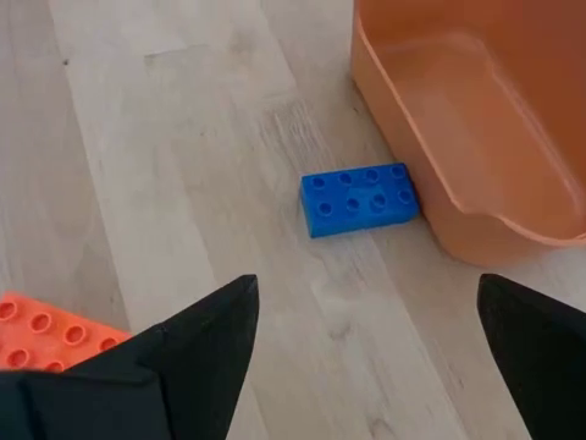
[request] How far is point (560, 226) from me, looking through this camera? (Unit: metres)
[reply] About 0.237 m from the camera.
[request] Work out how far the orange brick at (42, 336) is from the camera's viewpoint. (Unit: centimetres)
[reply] I'd estimate 18.1 cm.
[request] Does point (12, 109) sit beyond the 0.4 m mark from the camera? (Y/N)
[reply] N
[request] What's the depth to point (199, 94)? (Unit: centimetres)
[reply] Point (199, 94) sits about 26.3 cm away.
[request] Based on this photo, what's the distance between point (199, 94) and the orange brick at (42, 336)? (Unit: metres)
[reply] I get 0.163 m.
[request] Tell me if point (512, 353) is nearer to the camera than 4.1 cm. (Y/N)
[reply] N
